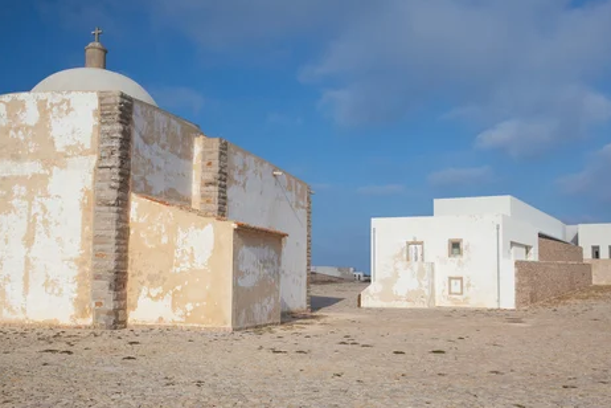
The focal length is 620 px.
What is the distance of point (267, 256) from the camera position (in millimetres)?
17539

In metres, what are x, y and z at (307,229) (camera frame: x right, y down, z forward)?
(0.08, 1.16, 27.53)

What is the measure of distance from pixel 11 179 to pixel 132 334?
5.86 meters

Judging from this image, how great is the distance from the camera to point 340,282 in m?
59.8

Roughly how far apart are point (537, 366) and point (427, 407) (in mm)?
4325

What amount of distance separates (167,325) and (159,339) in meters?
2.41

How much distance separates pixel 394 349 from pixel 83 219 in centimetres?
869

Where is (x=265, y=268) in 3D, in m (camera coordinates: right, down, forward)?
(-1.14, 1.81, 17.32)

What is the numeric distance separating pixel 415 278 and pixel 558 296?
11266 mm

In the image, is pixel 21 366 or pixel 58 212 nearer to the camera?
pixel 21 366

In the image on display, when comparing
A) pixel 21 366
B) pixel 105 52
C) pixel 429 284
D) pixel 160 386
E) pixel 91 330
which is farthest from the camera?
pixel 429 284

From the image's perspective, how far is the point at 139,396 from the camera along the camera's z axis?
6.97 metres

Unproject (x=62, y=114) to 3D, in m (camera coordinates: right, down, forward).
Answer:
(-6.49, -2.39, 16.23)

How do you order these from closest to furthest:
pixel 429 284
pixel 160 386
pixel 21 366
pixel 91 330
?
pixel 160 386, pixel 21 366, pixel 91 330, pixel 429 284

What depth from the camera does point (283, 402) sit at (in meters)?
6.88

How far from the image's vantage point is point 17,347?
37.5 feet

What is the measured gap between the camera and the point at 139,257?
52.5 ft

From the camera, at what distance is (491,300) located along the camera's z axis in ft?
98.7

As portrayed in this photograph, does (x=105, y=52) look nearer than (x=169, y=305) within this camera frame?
No

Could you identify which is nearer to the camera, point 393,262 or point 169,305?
point 169,305

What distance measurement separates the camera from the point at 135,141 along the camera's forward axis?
1654 centimetres

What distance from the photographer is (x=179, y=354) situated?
10926mm

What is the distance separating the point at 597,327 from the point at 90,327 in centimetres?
1438
